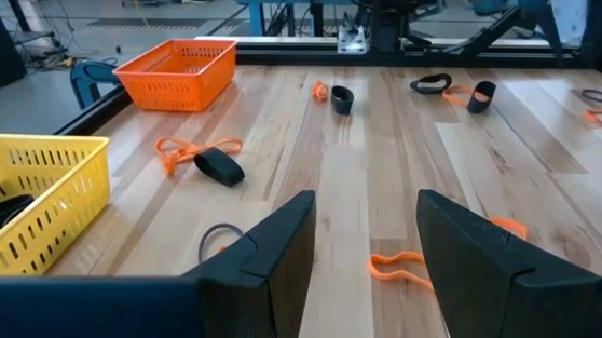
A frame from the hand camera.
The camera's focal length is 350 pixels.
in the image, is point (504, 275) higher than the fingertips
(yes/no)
No.
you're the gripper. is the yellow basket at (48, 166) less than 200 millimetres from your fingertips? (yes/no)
No.
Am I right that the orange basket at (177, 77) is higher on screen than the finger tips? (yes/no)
Yes.
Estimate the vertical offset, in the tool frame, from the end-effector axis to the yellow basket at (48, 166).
Down 0.062 metres.
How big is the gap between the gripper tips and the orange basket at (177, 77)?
Approx. 0.390 metres.
